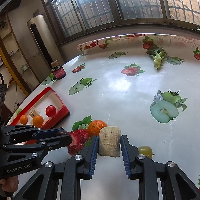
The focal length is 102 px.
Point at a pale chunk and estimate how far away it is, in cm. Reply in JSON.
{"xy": [109, 143], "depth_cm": 11.1}
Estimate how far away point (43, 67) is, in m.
1.678
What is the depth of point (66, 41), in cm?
149.6
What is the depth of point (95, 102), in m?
0.247
